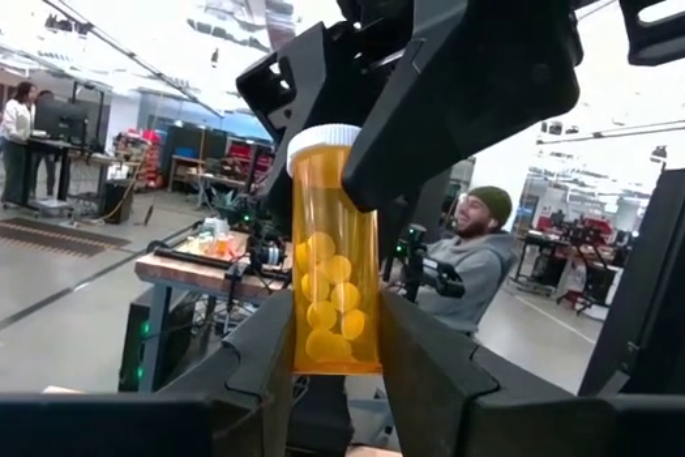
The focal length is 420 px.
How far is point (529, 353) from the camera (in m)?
3.538
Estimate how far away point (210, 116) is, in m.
5.830
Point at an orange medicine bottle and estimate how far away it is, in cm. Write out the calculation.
Pixel: (334, 230)
Edges: (329, 124), (338, 373)
Size in pixels = √((338 − 329)² + (373 − 124)²) = 249 px
Real size ≈ 6.1 cm
Distance = focal length × real size / size in pixels = 420 × 6.1 / 249 = 10.3 cm
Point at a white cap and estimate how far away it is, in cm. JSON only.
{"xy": [329, 135], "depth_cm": 10.8}
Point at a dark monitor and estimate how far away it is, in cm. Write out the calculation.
Pixel: (59, 116)
Edges: (58, 138), (65, 103)
Size in pixels = √((65 − 58)² + (138 − 103)²) = 36 px
Real size ≈ 45.0 cm
Distance = focal length × real size / size in pixels = 420 × 45.0 / 36 = 525.0 cm
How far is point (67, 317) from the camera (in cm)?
285.3
